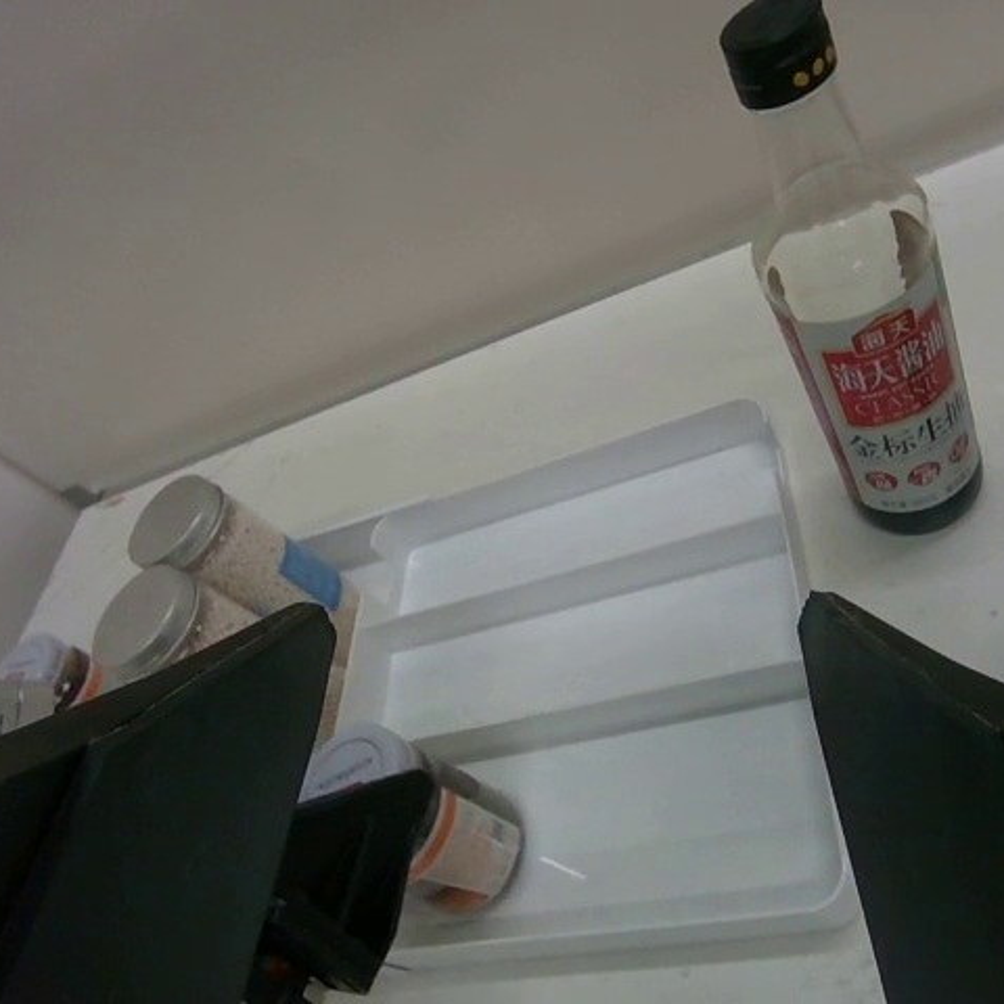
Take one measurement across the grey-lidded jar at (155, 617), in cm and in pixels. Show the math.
Actual size ≈ 6.3 cm
Edge pixels: (92, 648), (213, 590)
Apparent size = √((213 - 92)² + (648 - 590)²) = 134 px
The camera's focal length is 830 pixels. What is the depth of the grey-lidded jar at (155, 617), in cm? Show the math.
Depth = focal length × actual size / apparent size = 830 × 6.3 / 134 = 39.0 cm
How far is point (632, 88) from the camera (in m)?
0.531
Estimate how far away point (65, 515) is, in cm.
92.1
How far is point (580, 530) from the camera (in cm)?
50.3
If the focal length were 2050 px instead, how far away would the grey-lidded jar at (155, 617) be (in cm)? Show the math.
Depth = focal length × actual size / apparent size = 2050 × 6.3 / 134 = 96.4 cm
